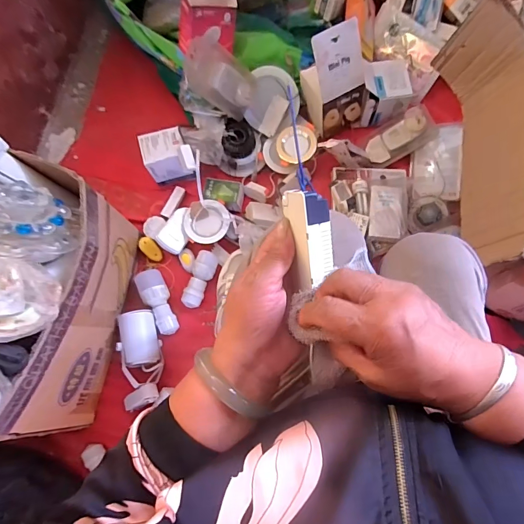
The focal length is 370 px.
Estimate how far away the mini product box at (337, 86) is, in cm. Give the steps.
Edges: (324, 30), (340, 130)
Actual span ≈ 22.2 cm
Span in pixels = √((340 − 324)² + (130 − 30)²) = 101 px
Distance = focal length × actual span ÷ span in pixels = 370 × 22.2 ÷ 101 = 81.3 cm
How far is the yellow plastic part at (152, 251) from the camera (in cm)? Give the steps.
Edges: (140, 238), (161, 261)
Actual span ≈ 7.1 cm
Span in pixels = √((161 − 140)² + (261 − 238)²) = 31 px
Distance = focal length × actual span ÷ span in pixels = 370 × 7.1 ÷ 31 = 84.7 cm
